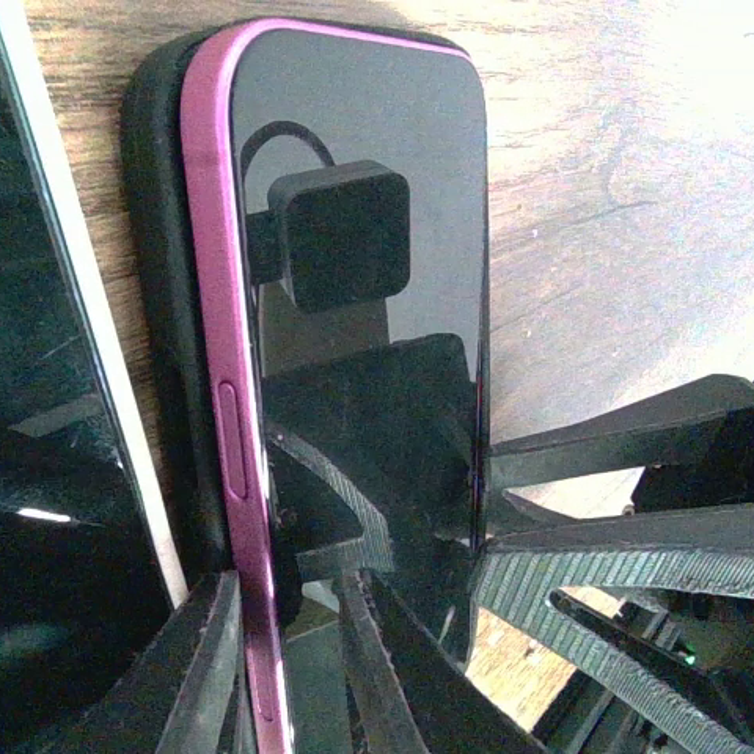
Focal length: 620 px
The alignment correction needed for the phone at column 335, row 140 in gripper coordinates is 6 mm right and 66 mm up.
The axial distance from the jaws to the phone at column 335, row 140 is 26 mm.
